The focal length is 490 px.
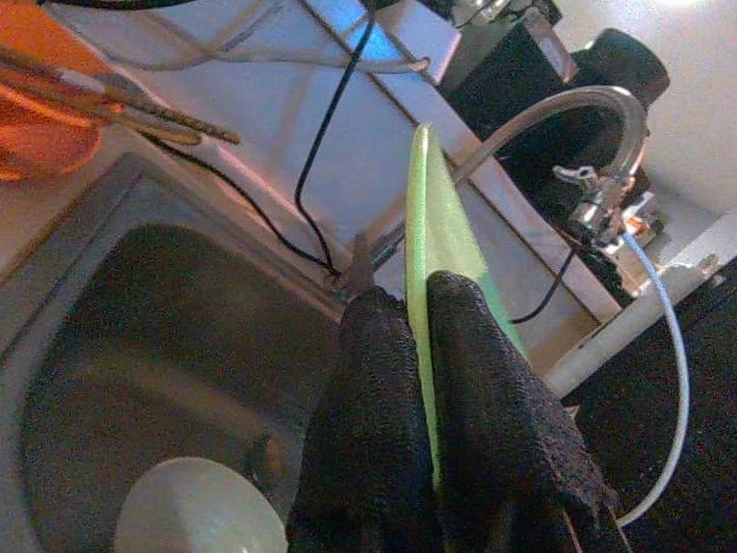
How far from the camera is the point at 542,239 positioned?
597 millimetres

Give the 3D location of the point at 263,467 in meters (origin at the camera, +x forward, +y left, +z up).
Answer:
(0.499, 0.109, -0.198)

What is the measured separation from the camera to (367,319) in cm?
8.2

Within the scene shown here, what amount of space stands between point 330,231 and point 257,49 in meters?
0.198

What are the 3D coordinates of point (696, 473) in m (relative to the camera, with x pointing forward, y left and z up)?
(0.454, -0.314, -0.188)

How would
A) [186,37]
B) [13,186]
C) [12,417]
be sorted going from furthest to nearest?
[186,37], [13,186], [12,417]

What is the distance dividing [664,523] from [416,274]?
518 millimetres

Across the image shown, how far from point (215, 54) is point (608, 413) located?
1.808 ft

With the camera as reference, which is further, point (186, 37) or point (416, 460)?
point (186, 37)

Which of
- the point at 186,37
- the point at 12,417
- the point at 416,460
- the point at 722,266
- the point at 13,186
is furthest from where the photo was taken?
the point at 722,266

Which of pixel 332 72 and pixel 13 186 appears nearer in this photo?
pixel 13 186

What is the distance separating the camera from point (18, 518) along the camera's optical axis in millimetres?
165

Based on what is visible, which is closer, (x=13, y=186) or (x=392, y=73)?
(x=13, y=186)

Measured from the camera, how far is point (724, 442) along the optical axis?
0.449 meters

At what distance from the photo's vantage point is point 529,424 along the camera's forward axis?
60mm

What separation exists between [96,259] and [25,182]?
58mm

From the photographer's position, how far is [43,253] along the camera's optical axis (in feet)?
0.831

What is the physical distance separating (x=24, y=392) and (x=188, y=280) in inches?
8.95

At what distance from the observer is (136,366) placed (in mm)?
434

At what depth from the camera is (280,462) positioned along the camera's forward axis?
0.523m

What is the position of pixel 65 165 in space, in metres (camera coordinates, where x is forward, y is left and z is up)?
(0.297, 0.187, 0.069)

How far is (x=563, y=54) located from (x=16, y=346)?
23.86 inches

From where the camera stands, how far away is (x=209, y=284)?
1.426 ft
